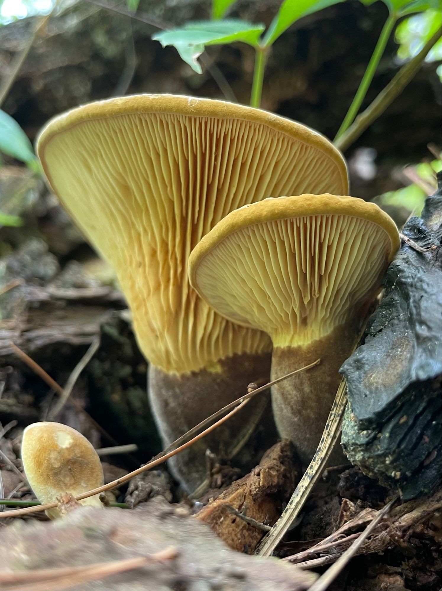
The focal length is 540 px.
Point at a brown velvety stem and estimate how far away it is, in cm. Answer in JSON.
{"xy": [309, 389], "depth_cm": 13.8}
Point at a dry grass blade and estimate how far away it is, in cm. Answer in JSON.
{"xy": [308, 475], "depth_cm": 12.2}
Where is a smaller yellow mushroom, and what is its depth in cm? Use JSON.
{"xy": [60, 464], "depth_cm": 12.2}
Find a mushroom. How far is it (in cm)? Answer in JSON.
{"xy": [163, 218], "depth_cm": 15.2}
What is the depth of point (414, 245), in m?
0.124
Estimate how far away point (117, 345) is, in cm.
19.3
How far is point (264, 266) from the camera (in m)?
0.133
